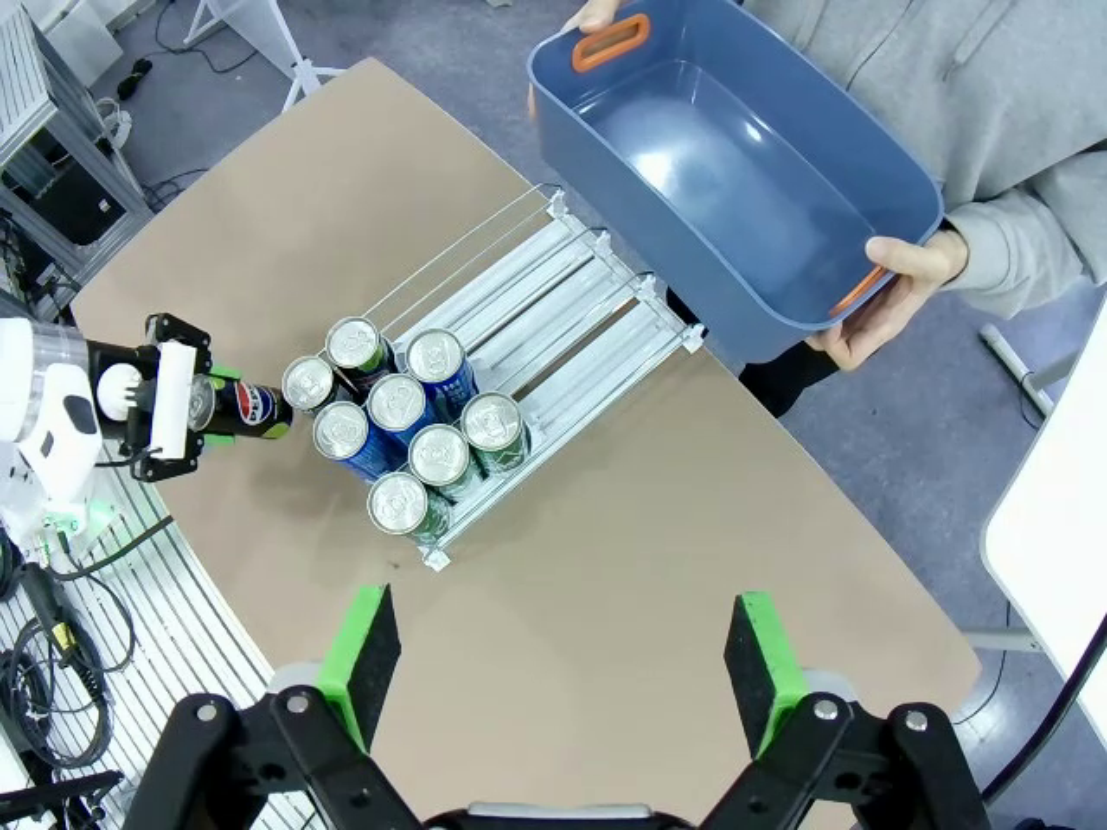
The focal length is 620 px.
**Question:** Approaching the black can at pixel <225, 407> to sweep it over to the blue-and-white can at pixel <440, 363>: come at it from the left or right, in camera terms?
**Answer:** left

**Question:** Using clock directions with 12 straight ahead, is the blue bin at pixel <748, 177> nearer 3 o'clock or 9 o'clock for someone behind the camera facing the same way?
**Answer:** 3 o'clock

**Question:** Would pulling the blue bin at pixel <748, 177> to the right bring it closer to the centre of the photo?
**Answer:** no

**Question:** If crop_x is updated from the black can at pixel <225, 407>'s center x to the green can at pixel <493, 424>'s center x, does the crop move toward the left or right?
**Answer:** right

